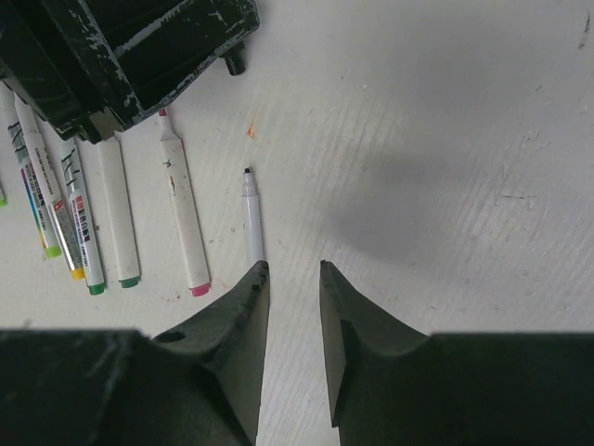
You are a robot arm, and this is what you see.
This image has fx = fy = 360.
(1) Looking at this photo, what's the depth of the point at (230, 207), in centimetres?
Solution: around 21 cm
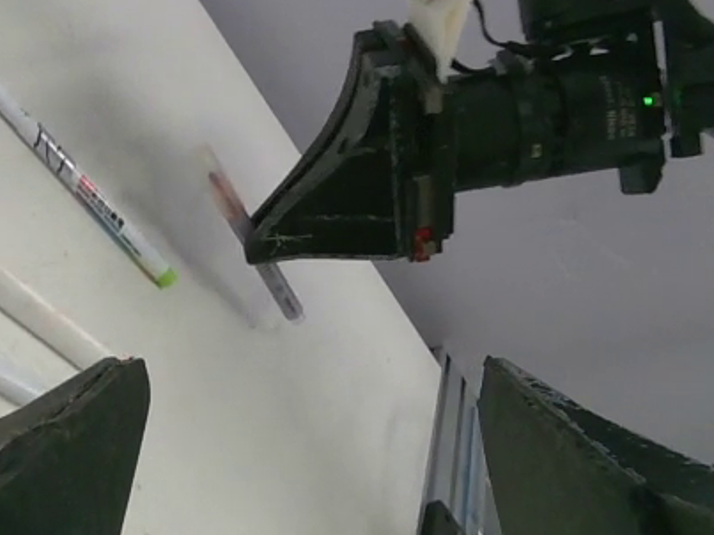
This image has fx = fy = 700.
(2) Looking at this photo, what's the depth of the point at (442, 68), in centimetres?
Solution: around 30 cm
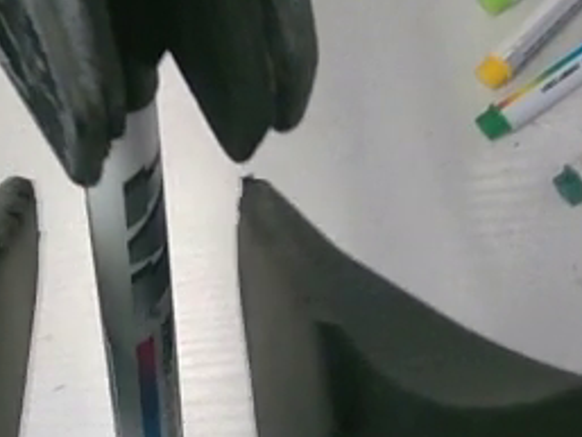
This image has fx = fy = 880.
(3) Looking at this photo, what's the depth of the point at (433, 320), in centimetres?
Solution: around 9 cm
